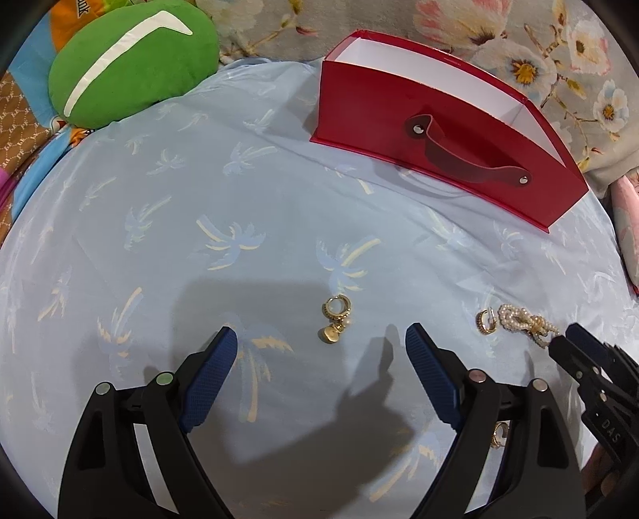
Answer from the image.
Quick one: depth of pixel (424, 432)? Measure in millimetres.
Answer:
about 100 millimeters
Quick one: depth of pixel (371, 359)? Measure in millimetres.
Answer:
about 123 millimeters
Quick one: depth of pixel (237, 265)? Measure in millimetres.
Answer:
about 145 millimeters
